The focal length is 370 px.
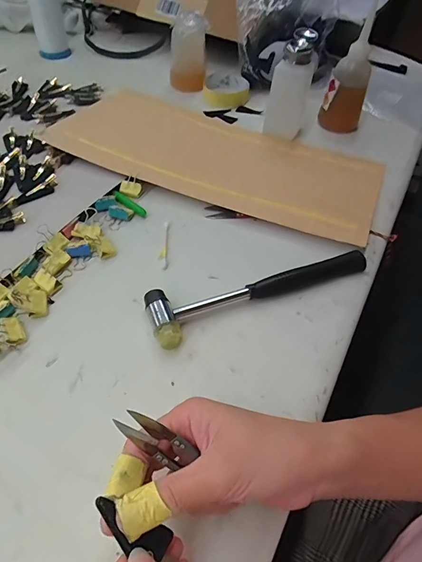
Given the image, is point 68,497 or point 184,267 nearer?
point 68,497

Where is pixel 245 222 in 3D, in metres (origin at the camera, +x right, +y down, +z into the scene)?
(0.042, -0.071, 0.454)

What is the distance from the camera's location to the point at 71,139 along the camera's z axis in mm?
509

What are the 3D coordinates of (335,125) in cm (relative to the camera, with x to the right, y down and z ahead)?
(21.2, -26.5, 63.8)

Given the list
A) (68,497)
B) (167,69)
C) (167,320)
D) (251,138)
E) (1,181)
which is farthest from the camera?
(167,69)

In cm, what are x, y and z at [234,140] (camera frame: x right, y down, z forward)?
(3.7, -22.0, 58.5)

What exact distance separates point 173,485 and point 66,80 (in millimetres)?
676

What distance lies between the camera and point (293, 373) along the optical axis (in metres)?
0.339

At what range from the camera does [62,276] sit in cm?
39.6

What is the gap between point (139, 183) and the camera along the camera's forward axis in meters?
0.482

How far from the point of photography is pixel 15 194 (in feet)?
1.477

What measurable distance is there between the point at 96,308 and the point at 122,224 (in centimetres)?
12.5

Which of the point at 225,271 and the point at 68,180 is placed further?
the point at 68,180

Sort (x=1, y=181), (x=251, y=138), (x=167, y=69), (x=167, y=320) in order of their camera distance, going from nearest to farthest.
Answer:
(x=167, y=320)
(x=1, y=181)
(x=251, y=138)
(x=167, y=69)

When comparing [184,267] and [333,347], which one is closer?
[333,347]

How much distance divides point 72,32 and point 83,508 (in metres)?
0.881

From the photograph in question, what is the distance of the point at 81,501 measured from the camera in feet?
0.880

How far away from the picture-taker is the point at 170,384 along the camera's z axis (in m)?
0.325

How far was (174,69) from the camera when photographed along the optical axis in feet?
2.184

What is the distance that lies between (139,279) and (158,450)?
0.659 ft

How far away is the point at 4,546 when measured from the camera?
0.822ft

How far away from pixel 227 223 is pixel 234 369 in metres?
0.189

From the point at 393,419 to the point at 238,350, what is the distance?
13.7 cm
